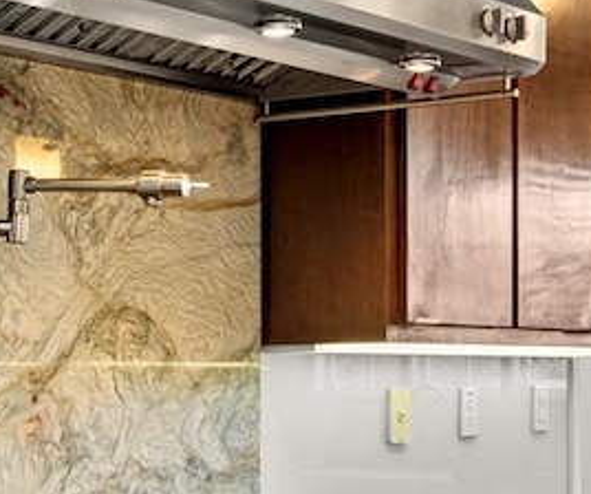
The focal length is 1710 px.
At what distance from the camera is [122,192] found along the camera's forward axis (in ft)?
9.14

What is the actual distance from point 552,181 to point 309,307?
2.06ft

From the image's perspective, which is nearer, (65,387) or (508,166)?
(65,387)

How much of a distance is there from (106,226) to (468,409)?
3.81 ft

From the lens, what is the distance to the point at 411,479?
11.7 feet

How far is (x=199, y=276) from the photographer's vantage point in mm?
3095

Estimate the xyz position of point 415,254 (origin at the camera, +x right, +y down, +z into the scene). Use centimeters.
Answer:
(22, 1, 308)

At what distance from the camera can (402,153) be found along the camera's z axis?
306 cm

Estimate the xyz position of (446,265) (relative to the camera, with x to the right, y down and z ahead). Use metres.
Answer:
(0.28, 0.03, 3.15)

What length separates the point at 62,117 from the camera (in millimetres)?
2845

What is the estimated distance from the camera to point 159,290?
3011 mm

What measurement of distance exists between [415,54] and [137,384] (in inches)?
29.3

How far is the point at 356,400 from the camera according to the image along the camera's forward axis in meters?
3.44

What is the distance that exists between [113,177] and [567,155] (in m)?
1.04

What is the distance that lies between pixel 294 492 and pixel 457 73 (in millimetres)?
904

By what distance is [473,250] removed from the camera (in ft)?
10.6

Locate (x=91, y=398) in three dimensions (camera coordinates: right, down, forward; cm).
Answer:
(-34, 25, 286)

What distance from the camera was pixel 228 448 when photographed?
312 centimetres

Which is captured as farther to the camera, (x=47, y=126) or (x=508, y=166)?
(x=508, y=166)

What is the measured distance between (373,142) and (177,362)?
526 millimetres
